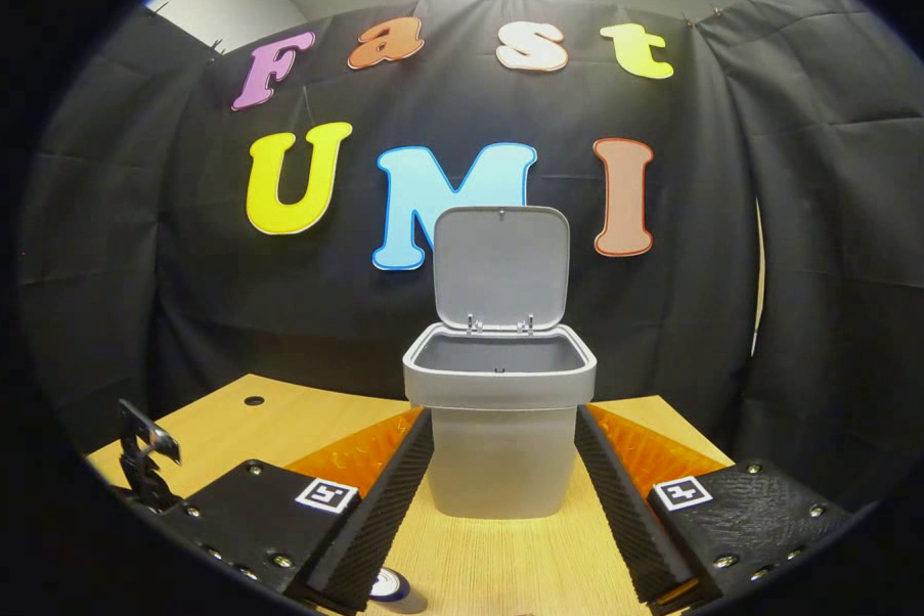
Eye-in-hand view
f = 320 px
[request] Exceeds 8 cm in width: the lid @ 497,244?
a) No
b) Yes
[reply] b
[request] What's the z-distance of the lid @ 497,244 from the camera?
a) 94.5 cm
b) 44.8 cm
[reply] b
